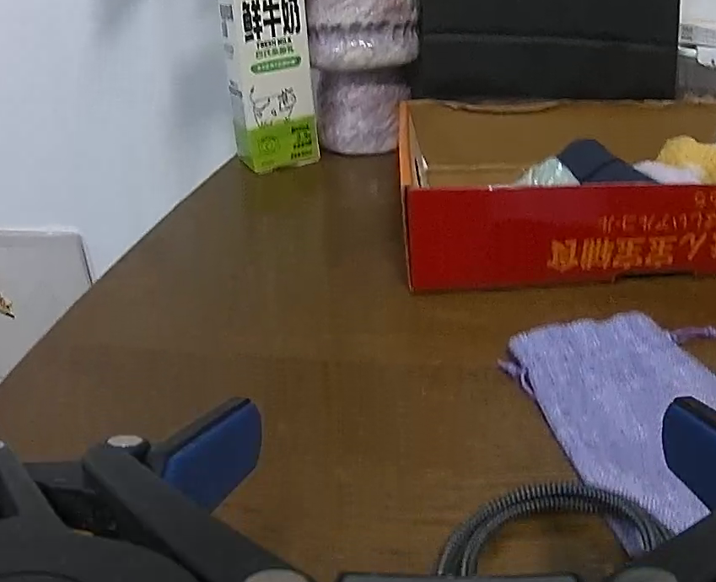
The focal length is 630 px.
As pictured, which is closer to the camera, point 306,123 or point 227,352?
point 227,352

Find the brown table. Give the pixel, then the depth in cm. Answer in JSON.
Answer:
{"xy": [296, 293], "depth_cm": 40.7}

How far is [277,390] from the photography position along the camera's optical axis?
0.323 metres

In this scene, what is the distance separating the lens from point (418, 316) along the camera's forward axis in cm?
37.1

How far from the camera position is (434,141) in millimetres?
564

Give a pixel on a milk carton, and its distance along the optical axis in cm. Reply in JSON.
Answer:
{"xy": [269, 56], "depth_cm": 57.4}

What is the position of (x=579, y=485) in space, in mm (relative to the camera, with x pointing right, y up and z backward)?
(83, -77, -226)

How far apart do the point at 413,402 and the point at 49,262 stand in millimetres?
865

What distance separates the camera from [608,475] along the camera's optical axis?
0.239 meters

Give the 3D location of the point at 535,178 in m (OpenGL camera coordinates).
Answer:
(0.108, 0.069, -0.369)

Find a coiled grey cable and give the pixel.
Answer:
(534, 515)

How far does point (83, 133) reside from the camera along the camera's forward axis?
0.845 meters

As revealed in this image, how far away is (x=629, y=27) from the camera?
1.707ft

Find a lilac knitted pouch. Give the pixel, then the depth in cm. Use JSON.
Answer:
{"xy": [622, 403], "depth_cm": 27.3}

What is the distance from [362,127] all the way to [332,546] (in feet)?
1.586

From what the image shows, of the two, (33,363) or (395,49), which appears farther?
(395,49)

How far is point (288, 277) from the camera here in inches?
16.80

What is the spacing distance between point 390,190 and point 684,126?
0.964 ft

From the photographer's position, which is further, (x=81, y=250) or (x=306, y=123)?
(x=81, y=250)

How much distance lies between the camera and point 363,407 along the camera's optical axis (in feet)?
0.999

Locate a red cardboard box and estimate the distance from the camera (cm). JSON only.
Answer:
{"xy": [625, 239], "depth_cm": 36.2}

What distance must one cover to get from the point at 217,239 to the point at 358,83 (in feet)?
0.767
